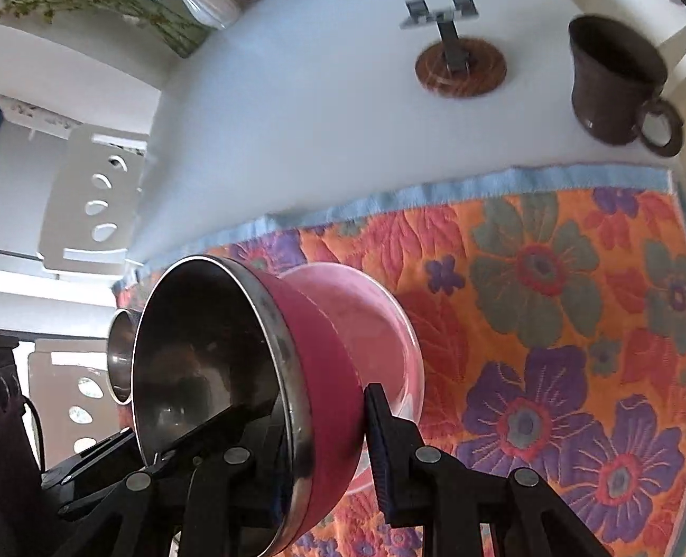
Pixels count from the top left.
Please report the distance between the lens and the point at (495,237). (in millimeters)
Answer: ~213 mm.
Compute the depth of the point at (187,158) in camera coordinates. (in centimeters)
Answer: ~45.0 cm.
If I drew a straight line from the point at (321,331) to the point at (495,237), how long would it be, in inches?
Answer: ~6.5 in.
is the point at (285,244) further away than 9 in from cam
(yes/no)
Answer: Yes.
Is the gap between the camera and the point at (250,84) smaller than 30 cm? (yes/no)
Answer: No.
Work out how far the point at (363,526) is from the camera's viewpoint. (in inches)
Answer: ~8.4 in.
